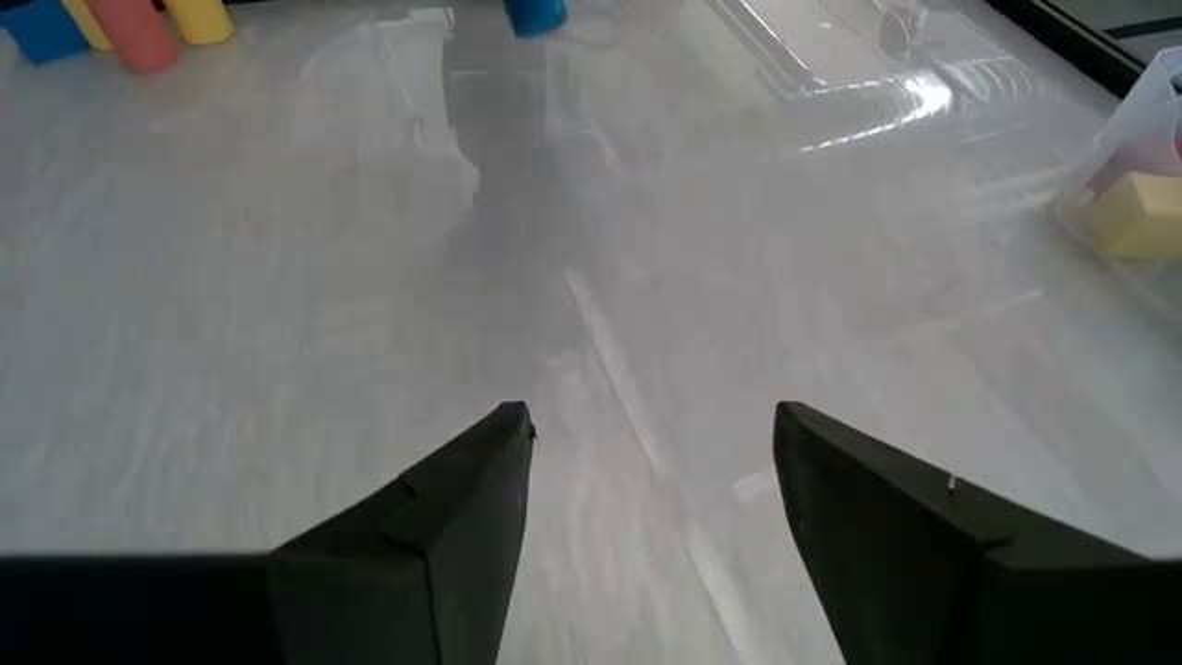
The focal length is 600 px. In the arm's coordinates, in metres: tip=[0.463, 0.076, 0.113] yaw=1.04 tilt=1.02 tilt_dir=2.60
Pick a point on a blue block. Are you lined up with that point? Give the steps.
Blue block: pixel (47, 36)
Going straight down, the gripper lands at: (612, 594)
Gap right in the image ≈ -0.320 m
Gap up in the image ≈ 0.286 m
Image right, in the arm's axes = (cos(yaw), sin(yaw)) = (cos(1.04), sin(1.04)) = (0.506, 0.862)
Image up, in the arm's axes = (-sin(yaw), cos(yaw)) = (-0.862, 0.506)
Move = gap right × image right + gap up × image up = -0.320 × (0.506, 0.862) + 0.286 × (-0.862, 0.506) = (-0.408, -0.131) m
New position = tip + move = (0.463, 0.076) + (-0.408, -0.131) = (0.055, -0.055) m
Length of the move = √((-0.408)² + (-0.131)²) = 0.429 m
Lined up (within 0.02 m)? 0.429 ≥ 0.02, so no
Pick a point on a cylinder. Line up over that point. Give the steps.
Cylinder: pixel (133, 34)
Going straight down, the gripper lands at: (612, 594)
Gap right in the image ≈ -0.262 m
Gap up in the image ≈ 0.274 m
Image right, in the arm's axes = (cos(yaw), sin(yaw)) = (cos(1.04), sin(1.04)) = (0.506, 0.862)
Image up, in the arm's axes = (-sin(yaw), cos(yaw)) = (-0.862, 0.506)
Move = gap right × image right + gap up × image up = -0.262 × (0.506, 0.862) + 0.274 × (-0.862, 0.506) = (-0.369, -0.087) m
New position = tip + move = (0.463, 0.076) + (-0.369, -0.087) = (0.094, -0.011) m
Length of the move = √((-0.369)² + (-0.087)²) = 0.379 m
Lined up already (within 0.02 m)? 0.379 ≥ 0.02, so no
